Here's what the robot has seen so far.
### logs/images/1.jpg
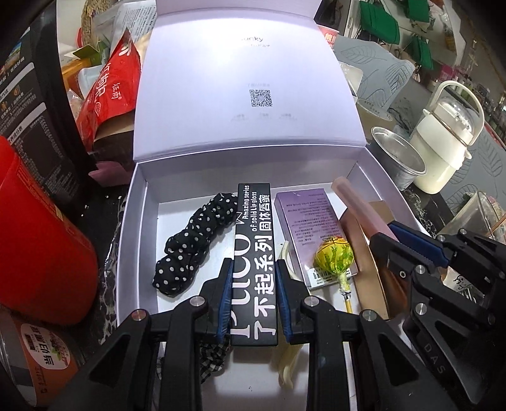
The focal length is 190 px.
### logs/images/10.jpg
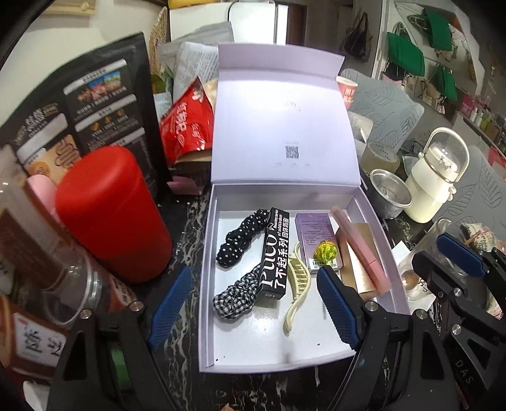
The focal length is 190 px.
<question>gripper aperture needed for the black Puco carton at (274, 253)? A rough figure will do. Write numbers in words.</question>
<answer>one inch</answer>
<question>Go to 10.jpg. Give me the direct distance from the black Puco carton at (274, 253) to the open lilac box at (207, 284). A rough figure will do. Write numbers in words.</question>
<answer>three inches</answer>
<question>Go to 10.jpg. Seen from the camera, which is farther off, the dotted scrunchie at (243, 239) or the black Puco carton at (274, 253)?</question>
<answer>the dotted scrunchie</answer>
